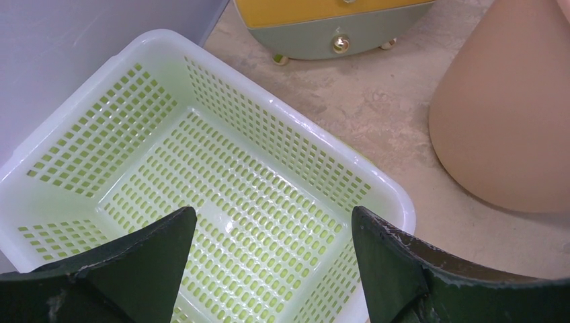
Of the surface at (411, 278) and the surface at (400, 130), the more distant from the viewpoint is the surface at (400, 130).
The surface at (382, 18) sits 33.2 centimetres from the camera.
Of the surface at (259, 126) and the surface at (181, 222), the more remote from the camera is the surface at (259, 126).
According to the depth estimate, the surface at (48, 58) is 29.1 centimetres from the camera.
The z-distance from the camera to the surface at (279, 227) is 34.6 centimetres.
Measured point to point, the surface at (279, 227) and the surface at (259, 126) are 12.1 centimetres apart.
